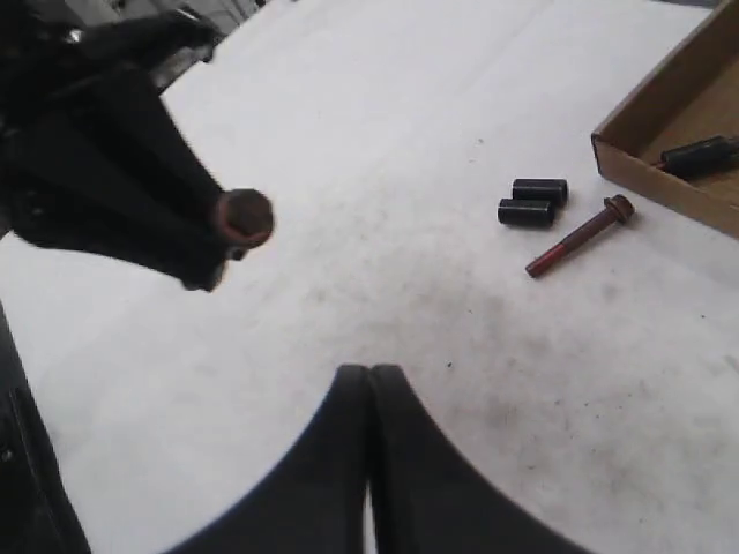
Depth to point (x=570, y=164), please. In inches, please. 16
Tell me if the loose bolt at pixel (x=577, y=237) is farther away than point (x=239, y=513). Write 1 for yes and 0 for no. 1
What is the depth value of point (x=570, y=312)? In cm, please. 34
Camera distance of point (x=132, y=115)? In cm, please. 19
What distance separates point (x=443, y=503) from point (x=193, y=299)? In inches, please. 18
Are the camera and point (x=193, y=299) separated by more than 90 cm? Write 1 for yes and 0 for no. 0
